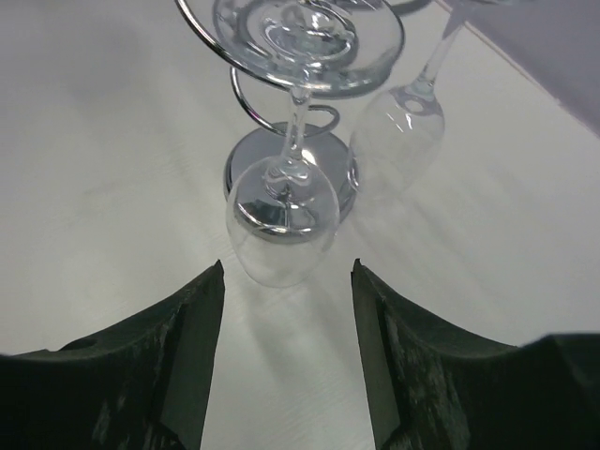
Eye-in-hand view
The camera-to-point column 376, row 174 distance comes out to 370 millimetres.
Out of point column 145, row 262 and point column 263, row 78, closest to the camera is point column 263, row 78.
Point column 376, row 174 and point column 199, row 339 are 292 millimetres apart.
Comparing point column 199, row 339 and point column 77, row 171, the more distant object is point column 77, row 171.
